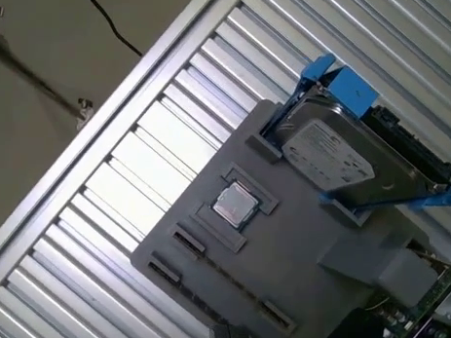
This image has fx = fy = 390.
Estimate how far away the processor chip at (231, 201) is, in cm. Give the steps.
Physical size ≈ 3.6 cm
Endpoints: (221, 192), (250, 218)
Size in pixels = √((250 − 221)² + (218 − 192)²) = 39 px
Distance = focal length × physical size ÷ size in pixels = 390 × 3.6 ÷ 39 = 36.0 cm
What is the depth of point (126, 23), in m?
1.02
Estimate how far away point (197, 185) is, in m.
0.37
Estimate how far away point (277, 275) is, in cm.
36.9
